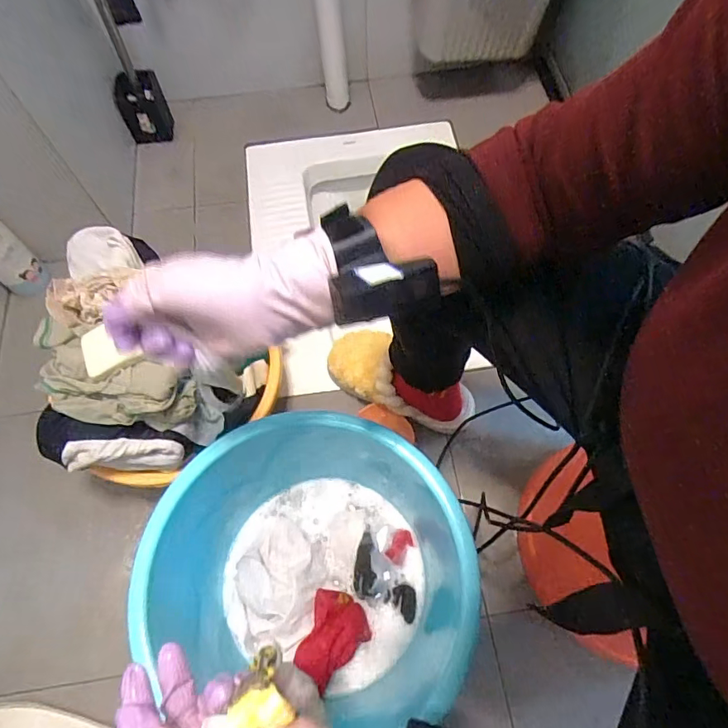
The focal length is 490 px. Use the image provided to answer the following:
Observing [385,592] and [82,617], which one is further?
[82,617]

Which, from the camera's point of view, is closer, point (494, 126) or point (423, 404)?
point (423, 404)

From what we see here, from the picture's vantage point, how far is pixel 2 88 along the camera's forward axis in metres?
0.624

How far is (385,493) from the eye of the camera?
2.150 feet

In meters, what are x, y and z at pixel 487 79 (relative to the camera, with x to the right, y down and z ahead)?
(0.268, -0.617, 1.060)

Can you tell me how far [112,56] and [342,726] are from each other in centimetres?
109.6

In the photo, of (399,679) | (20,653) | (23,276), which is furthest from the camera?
(23,276)

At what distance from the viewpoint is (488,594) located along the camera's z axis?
671mm

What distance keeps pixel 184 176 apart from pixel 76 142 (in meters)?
0.232

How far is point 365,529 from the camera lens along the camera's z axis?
0.629m

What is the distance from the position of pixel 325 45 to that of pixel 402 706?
1.148 meters

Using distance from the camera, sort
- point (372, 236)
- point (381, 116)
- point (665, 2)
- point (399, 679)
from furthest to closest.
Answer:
point (381, 116) → point (665, 2) → point (399, 679) → point (372, 236)

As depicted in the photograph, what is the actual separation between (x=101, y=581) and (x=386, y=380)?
1.658ft

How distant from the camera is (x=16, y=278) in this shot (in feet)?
2.725

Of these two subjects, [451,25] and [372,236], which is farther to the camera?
[451,25]

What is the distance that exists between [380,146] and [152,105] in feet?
1.533

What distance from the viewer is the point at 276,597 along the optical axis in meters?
0.563

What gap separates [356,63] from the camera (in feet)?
3.393

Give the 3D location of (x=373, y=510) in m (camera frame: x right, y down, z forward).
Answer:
(0.012, 0.191, 0.642)

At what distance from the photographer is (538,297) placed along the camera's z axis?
1.200 feet

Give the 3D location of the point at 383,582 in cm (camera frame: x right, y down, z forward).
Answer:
(2.4, 27.0, 60.4)

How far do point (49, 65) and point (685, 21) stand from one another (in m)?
0.938

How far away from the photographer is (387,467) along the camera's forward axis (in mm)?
672
